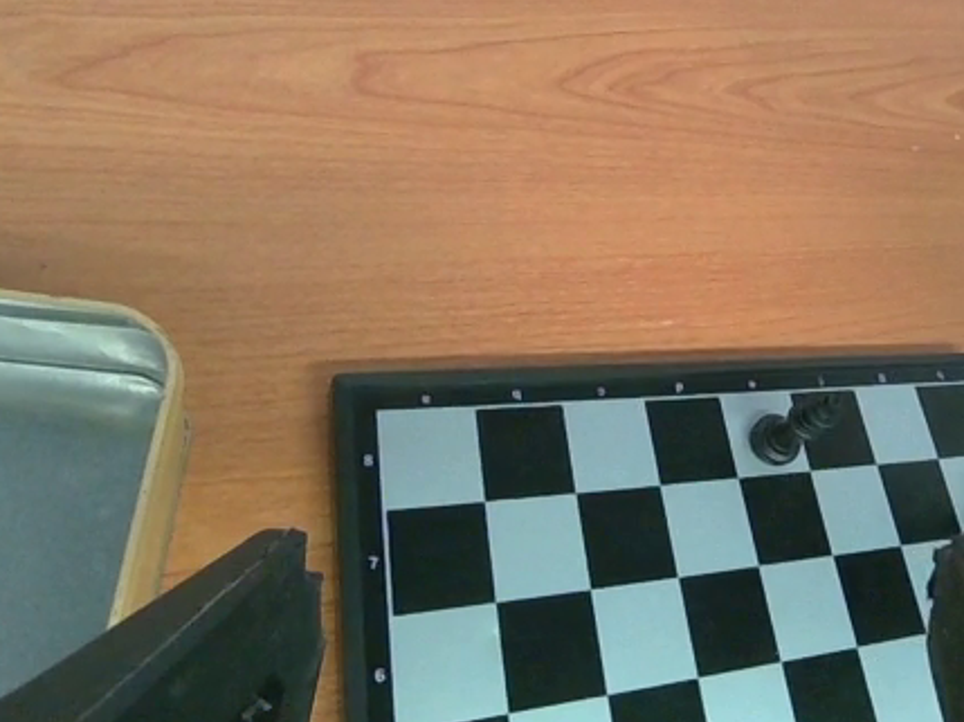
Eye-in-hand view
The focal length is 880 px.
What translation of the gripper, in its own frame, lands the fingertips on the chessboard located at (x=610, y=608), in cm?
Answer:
left 0.5 cm, down 14.6 cm, forward 13.9 cm
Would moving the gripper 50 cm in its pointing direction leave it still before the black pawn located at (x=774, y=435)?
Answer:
no
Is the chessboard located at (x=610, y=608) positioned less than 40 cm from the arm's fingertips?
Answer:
yes
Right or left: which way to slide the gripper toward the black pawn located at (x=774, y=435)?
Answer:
right
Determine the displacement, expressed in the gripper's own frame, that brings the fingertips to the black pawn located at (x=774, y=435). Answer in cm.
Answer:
right 5.5 cm, down 12.1 cm, forward 19.9 cm
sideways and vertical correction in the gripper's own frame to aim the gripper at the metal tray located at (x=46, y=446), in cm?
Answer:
left 17.5 cm, down 8.7 cm
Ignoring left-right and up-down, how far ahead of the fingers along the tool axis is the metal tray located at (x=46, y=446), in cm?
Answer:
14.2 cm
